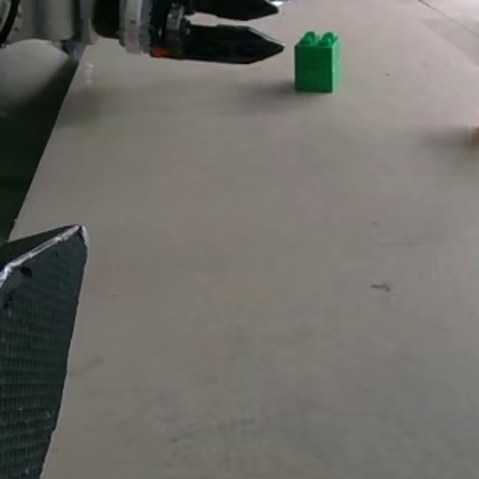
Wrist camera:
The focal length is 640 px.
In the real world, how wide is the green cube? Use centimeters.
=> 3.4 centimetres
